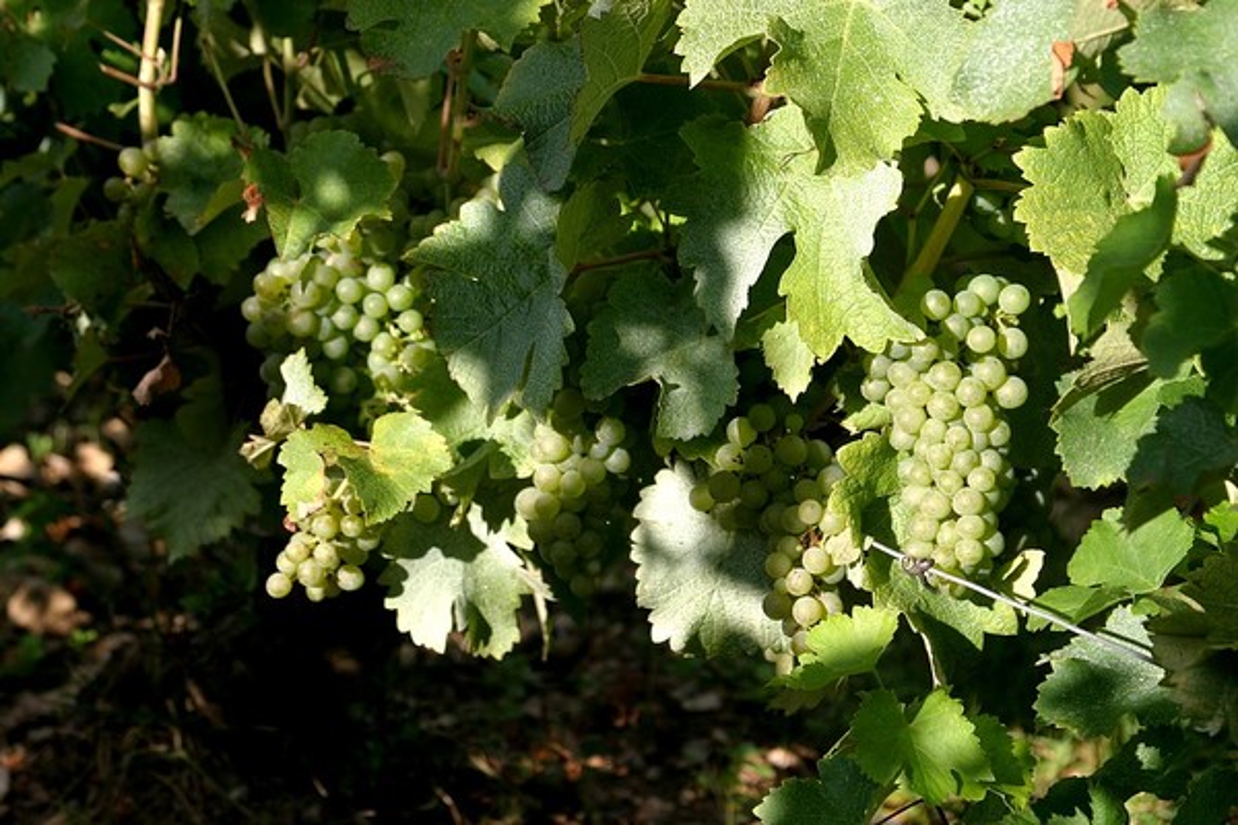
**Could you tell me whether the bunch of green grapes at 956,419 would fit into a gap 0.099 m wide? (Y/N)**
Y.

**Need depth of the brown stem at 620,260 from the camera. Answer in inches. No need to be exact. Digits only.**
48

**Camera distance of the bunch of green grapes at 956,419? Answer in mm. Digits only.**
1148

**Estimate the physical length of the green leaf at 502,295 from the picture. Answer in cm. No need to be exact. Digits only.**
12

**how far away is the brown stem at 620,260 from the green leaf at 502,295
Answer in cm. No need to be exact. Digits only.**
7

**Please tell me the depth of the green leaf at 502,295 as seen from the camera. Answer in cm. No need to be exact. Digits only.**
121

